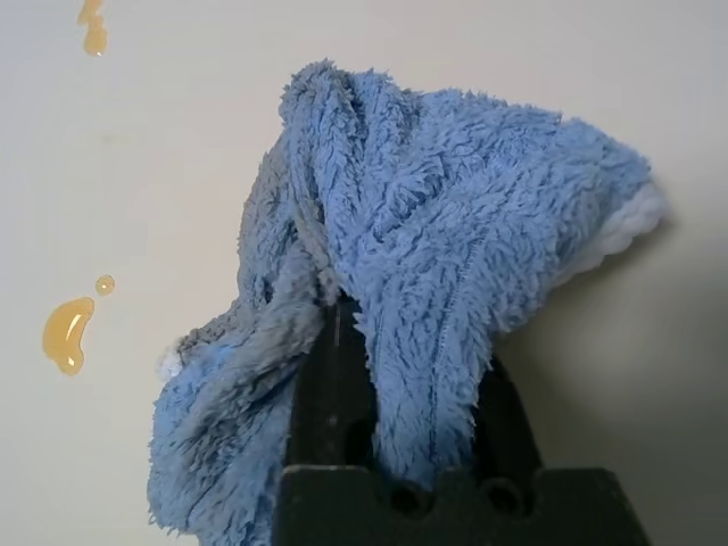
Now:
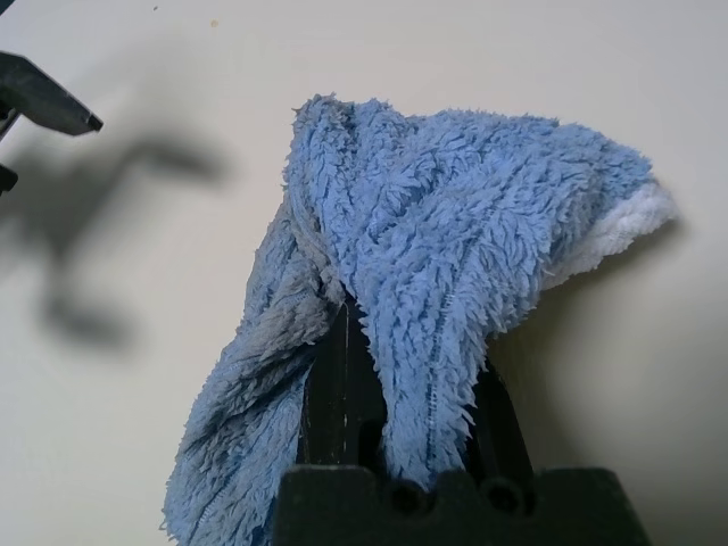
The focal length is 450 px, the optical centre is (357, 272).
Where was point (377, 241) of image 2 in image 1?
moved
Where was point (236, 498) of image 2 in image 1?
moved
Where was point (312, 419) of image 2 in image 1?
on the gripper
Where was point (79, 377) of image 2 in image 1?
out of view
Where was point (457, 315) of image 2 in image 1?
moved
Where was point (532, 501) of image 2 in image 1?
on the gripper
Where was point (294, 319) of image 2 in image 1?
moved
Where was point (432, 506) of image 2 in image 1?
on the gripper
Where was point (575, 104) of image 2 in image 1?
out of view
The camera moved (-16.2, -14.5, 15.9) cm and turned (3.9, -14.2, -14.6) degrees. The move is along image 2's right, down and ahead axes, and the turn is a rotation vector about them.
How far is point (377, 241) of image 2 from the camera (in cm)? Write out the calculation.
In image 1: it moved, so can't triangulate
Depth by eye ~ 10.0 cm
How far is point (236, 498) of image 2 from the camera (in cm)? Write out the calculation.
In image 1: it moved, so can't triangulate
Depth by eye ~ 9.6 cm
